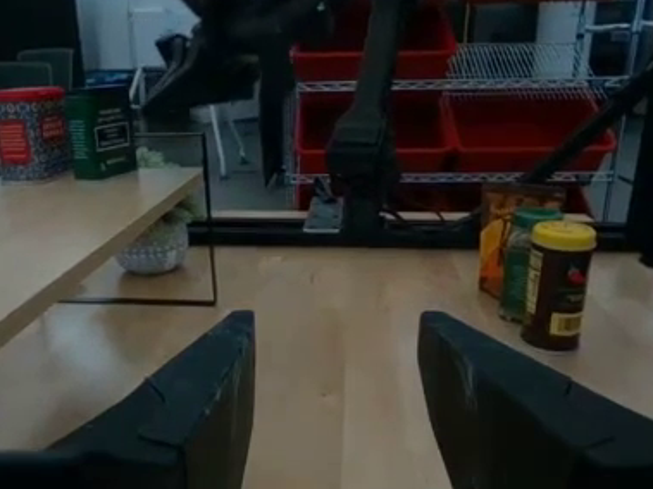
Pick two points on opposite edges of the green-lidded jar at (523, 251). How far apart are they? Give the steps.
Real span ≈ 11.6 cm
Edge pixels: (499, 315), (540, 209)
Span in the image = √((540 - 499)² + (315 - 209)²) = 114 px
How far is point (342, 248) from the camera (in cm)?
78.1
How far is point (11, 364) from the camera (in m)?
0.50
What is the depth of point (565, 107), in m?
2.08
